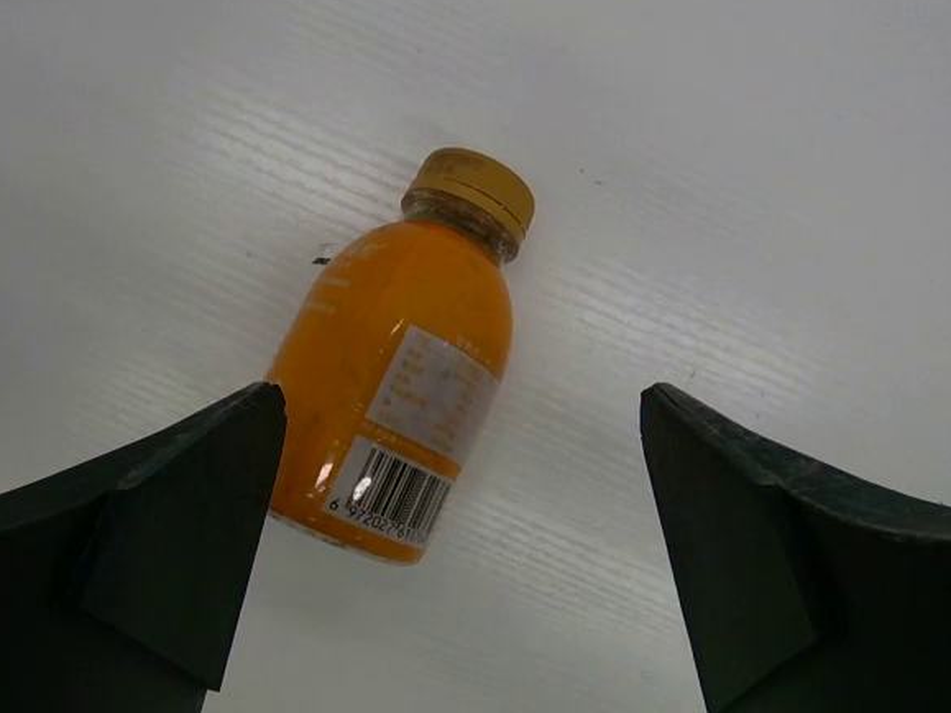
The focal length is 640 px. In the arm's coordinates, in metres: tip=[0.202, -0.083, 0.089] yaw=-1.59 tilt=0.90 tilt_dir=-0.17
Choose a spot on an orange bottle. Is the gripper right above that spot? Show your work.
Orange bottle: at (386, 386)
Spot straight below the gripper: (452, 390)
Gap right in the image ≈ -0.017 m
Gap up in the image ≈ 0.002 m
Image right, in the arm's axes = (cos(yaw), sin(yaw)) = (cos(-1.59), sin(-1.59)) = (-0.019, -1.000)
Image up, in the arm's axes = (-sin(yaw), cos(yaw)) = (1.000, -0.019)
Move = gap right × image right + gap up × image up = -0.017 × (-0.019, -1.000) + 0.002 × (1.000, -0.019) = (0.002, 0.017) m
Goal = tip + move = (0.202, -0.083) + (0.002, 0.017) = (0.204, -0.066) m
Length of the move = √(0.002² + 0.017²) = 0.017 m
Lined up (within 0.02 m)? 0.017 < 0.02, so yes
